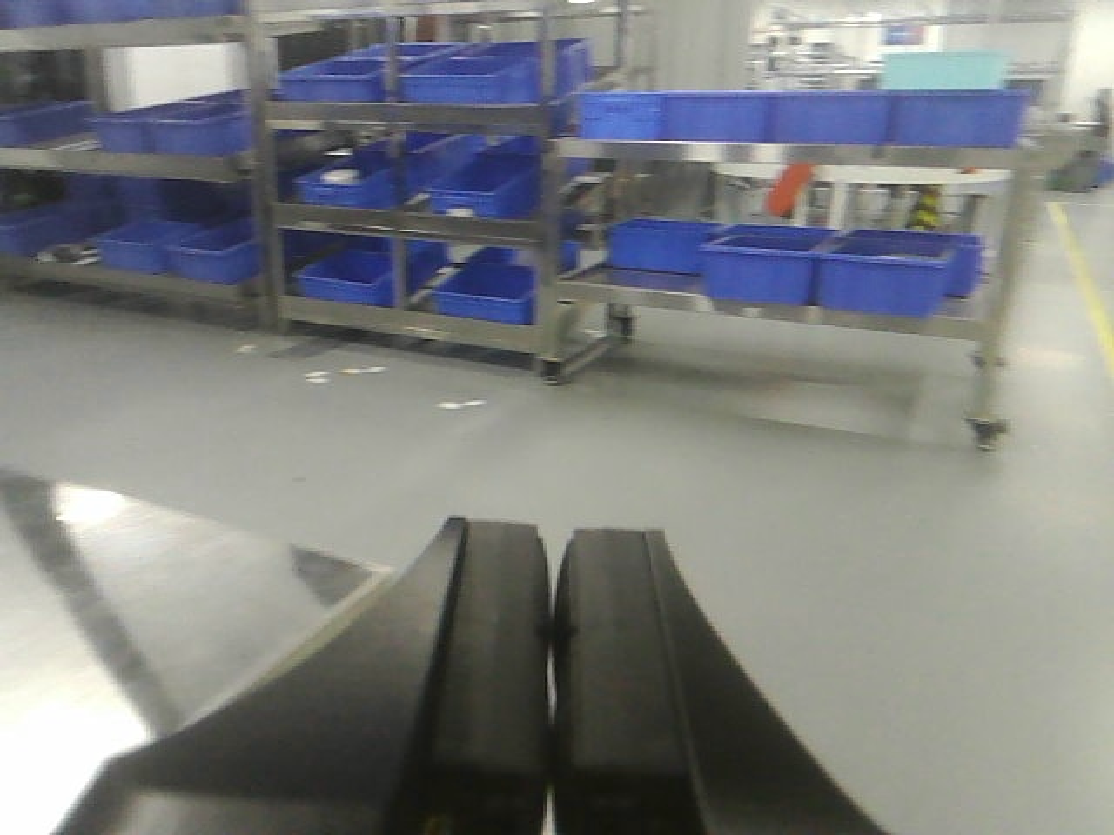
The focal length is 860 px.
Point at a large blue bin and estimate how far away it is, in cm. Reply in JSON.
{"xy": [759, 265], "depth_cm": 250.6}
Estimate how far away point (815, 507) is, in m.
2.135
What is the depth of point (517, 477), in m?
2.294
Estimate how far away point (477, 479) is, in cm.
228.8
